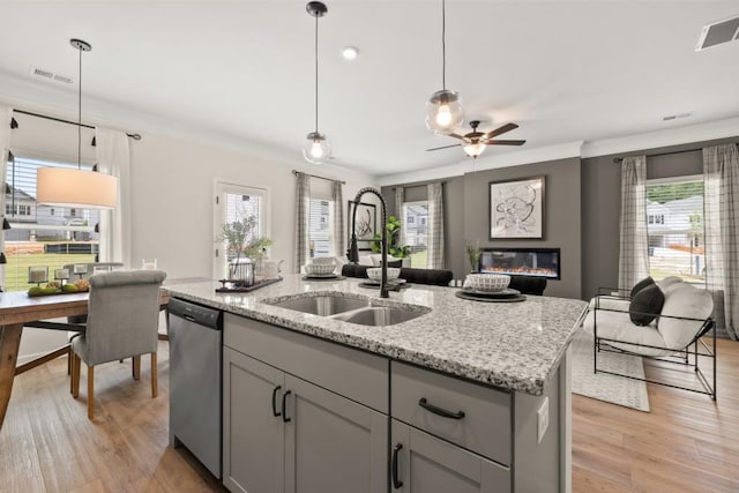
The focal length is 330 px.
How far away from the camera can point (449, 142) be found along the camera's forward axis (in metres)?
5.23

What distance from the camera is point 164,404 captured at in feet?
8.05

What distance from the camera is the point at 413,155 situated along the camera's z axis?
5.85m

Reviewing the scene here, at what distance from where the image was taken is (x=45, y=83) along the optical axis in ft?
10.2

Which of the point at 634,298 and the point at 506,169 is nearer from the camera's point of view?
the point at 634,298

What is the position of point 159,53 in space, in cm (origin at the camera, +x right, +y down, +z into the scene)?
(-169, -155, 265)

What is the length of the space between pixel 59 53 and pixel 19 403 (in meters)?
2.71

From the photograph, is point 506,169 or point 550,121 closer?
point 550,121

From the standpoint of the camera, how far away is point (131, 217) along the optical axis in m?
3.77

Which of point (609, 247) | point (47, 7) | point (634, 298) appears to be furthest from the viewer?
point (609, 247)

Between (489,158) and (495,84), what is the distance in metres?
2.82

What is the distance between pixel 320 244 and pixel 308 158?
12.3 ft

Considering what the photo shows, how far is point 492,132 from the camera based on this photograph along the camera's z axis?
12.1 ft

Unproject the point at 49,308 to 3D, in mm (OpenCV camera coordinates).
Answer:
(-2123, 413, 2182)

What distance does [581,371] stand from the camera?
3.01 meters

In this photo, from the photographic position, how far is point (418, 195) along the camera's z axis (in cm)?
721

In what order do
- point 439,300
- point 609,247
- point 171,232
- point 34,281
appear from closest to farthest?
point 439,300 < point 34,281 < point 171,232 < point 609,247

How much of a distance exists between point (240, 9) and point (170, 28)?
1.95ft

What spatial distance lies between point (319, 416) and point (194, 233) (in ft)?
13.2

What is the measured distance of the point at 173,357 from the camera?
1828mm

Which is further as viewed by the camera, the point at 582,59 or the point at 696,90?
the point at 696,90

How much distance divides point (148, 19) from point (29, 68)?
155 centimetres

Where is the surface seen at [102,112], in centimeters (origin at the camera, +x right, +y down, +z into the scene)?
(-289, -145, 356)
